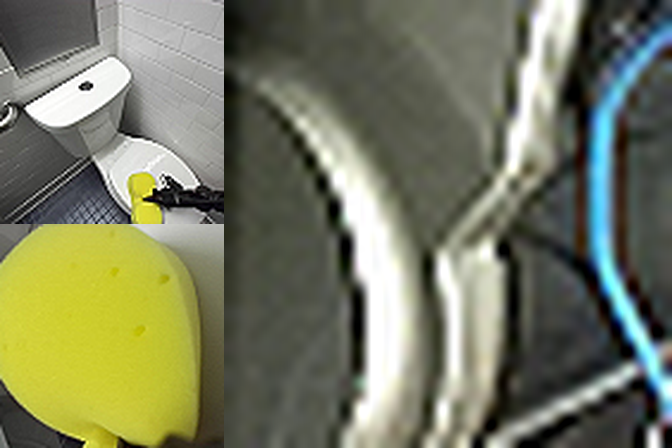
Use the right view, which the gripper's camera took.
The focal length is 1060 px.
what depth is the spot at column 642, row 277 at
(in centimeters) Approximately 27.7 centimeters.
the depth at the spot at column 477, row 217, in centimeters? Approximately 21.0 centimeters.
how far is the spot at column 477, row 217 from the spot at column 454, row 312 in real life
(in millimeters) Approximately 20 millimeters.
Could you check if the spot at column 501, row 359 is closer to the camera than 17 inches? Yep.
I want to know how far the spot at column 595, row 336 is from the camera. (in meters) Approximately 0.264 meters.
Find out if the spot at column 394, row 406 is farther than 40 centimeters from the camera Nope.
